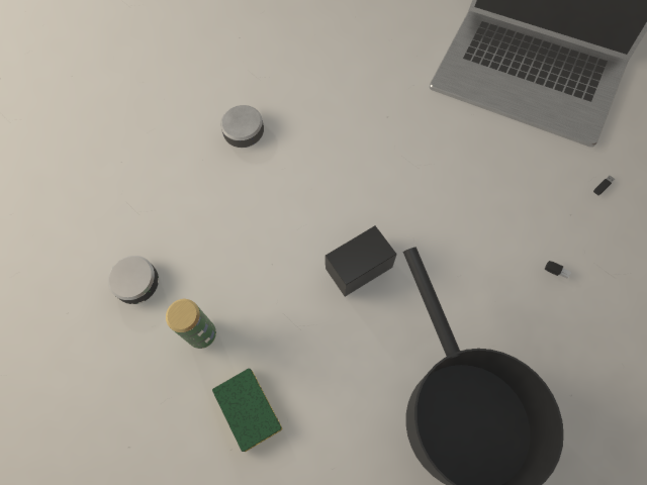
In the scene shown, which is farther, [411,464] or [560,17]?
[560,17]

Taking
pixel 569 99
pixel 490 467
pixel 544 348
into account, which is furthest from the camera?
pixel 569 99

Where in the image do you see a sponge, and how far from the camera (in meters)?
(247, 409), 0.834 meters

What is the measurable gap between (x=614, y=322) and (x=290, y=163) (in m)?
0.64

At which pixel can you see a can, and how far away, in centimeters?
(242,126), 103.0 centimeters

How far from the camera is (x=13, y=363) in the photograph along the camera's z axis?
88.8 centimetres

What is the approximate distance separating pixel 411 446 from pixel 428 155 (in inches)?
21.19

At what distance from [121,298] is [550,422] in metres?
0.71

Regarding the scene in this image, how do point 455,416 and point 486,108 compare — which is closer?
point 455,416

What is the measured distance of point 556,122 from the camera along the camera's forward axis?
3.441ft

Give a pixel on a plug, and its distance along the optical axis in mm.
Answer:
(557,269), 931 mm

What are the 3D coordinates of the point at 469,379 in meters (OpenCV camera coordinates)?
(0.237, 0.224, 0.871)

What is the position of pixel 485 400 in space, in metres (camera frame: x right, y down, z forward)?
(0.259, 0.254, 0.858)

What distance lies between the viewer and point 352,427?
84.6 centimetres

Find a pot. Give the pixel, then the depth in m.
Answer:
[480, 410], 0.852 m

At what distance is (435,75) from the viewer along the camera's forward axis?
1.10 metres

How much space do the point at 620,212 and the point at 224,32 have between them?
88.9 centimetres

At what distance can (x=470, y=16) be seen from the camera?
115.7 centimetres

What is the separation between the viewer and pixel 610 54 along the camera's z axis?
110.9 cm

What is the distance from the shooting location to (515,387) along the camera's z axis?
33.51 inches

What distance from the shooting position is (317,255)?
96.1cm
